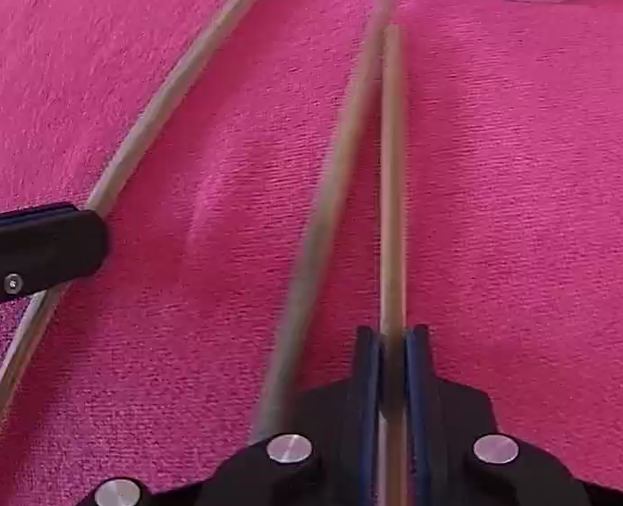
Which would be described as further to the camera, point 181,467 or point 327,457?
point 181,467

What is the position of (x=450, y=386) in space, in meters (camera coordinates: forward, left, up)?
(0.096, -0.025, -0.025)

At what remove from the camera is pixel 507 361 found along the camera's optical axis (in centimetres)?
12.4

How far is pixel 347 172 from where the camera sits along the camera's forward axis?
0.149m

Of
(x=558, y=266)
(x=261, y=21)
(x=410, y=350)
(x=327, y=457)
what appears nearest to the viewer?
(x=327, y=457)

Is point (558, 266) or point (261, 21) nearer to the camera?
point (558, 266)

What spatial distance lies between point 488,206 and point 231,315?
0.073 m

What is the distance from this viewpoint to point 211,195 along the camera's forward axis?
0.157 m

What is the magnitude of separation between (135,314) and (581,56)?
0.154m

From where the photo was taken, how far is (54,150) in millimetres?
176

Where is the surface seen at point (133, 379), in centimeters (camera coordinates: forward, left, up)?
(14.1, 4.8, -3.4)

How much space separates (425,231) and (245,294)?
0.163ft

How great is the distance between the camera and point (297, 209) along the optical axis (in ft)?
0.492

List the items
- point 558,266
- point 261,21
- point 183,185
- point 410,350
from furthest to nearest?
1. point 261,21
2. point 183,185
3. point 558,266
4. point 410,350

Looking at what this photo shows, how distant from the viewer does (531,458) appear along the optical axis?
0.073 m

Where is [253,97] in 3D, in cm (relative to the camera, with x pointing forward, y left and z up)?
(16.7, 1.9, 4.8)

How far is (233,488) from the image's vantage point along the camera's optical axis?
0.073 meters

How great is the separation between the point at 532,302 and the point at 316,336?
0.177 ft

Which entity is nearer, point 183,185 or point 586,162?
point 586,162

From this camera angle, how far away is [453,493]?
0.240 ft

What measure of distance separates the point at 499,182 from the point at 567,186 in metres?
0.019

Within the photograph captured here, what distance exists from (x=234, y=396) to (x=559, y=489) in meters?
0.086

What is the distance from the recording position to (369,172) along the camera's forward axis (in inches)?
5.92
